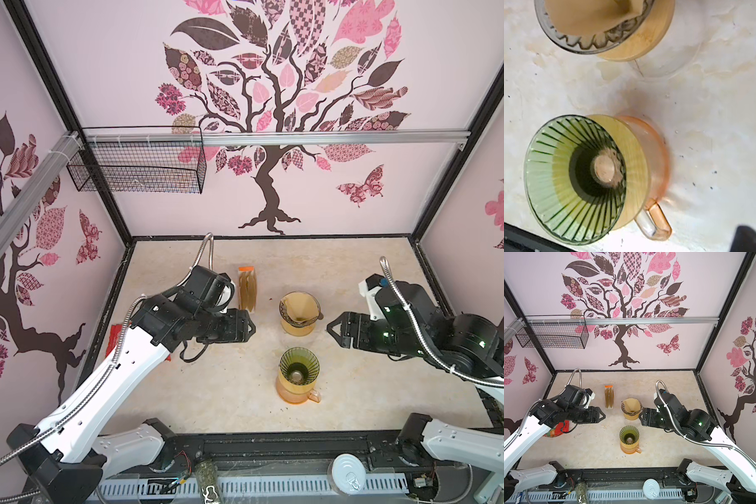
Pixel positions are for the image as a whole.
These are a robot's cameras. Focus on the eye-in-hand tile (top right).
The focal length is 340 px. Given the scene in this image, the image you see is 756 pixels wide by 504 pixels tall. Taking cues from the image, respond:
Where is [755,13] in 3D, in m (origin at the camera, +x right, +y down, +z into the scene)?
(0.133, -0.117, 0.384)

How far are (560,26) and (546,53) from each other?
22.5cm

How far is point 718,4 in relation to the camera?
396mm

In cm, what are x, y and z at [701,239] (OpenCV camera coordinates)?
(6.9, 10.6, 40.8)

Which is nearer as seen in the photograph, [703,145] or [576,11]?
[576,11]

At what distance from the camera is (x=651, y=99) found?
0.423 m

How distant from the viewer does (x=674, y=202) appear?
416mm

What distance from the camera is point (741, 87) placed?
39.1 cm

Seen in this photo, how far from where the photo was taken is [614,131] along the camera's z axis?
1.090ft

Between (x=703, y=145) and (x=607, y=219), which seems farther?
(x=703, y=145)

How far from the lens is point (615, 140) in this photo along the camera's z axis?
331mm

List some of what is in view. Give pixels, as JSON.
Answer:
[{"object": "clear dripper", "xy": [579, 43]}, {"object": "glass carafe", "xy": [673, 55]}]

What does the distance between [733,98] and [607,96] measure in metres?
0.145

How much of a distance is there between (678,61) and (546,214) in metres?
0.221

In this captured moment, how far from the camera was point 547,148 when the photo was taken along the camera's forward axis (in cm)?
31.3

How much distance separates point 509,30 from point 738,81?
0.331 meters

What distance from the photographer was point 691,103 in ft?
1.339
